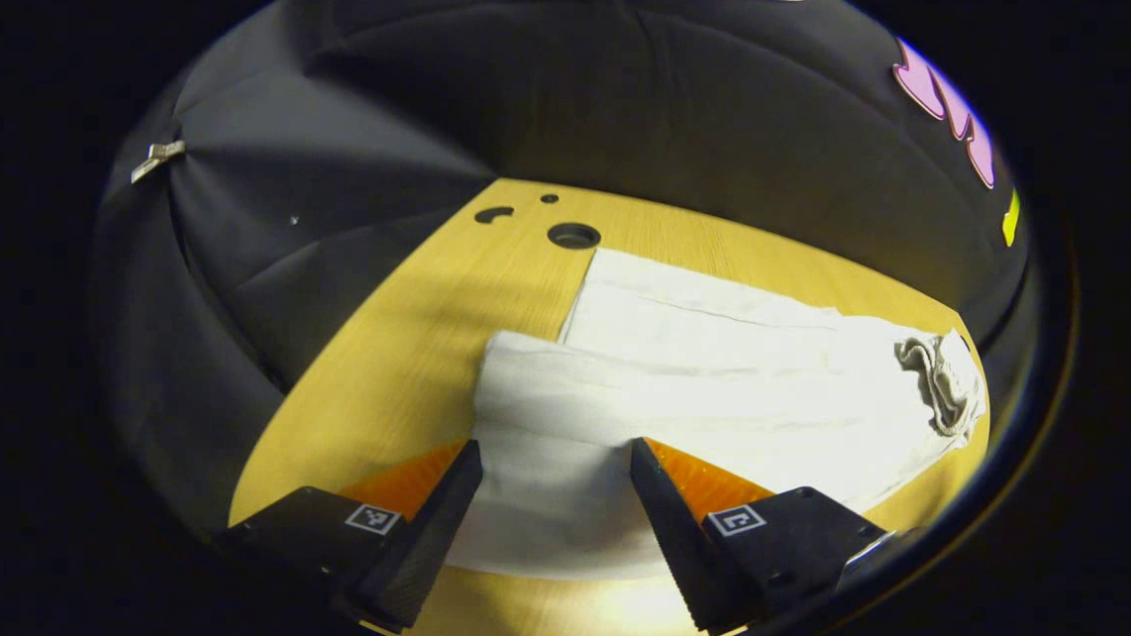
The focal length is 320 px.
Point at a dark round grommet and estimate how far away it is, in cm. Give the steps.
Pixel: (573, 236)
Endpoints: (548, 236), (600, 236)
Span in pixels = 600 - 548 = 52 px
Physical span ≈ 5.2 cm
Distance from the camera = focal length · physical span / span in pixels = 320 · 5.2 / 52 = 32.0 cm
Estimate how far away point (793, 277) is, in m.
0.29
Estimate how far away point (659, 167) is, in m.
0.33
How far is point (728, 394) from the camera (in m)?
0.18
